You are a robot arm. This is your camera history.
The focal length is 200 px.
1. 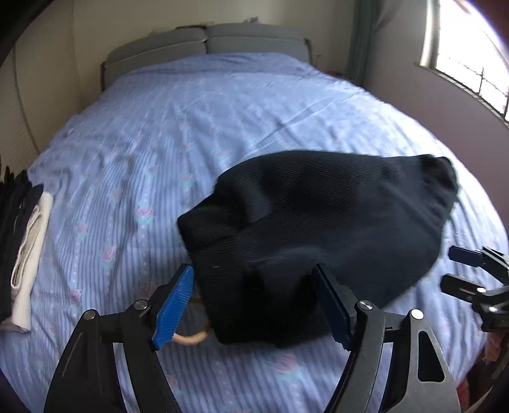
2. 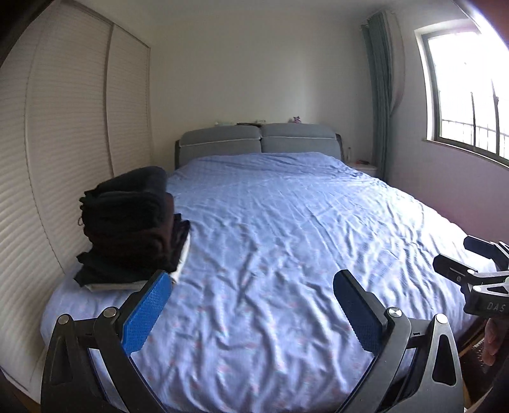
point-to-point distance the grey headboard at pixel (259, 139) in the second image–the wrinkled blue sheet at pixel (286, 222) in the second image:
155 centimeters.
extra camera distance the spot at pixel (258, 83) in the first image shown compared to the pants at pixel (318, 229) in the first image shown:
44 centimeters.
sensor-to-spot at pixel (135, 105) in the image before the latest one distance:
48 centimeters.
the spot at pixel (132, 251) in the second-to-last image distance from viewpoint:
17 centimeters.
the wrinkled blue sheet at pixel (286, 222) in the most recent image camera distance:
70 centimeters.
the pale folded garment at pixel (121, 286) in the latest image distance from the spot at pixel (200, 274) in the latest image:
23 centimeters.
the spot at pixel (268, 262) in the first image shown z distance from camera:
10 centimeters.
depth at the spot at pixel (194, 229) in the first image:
12 centimeters.
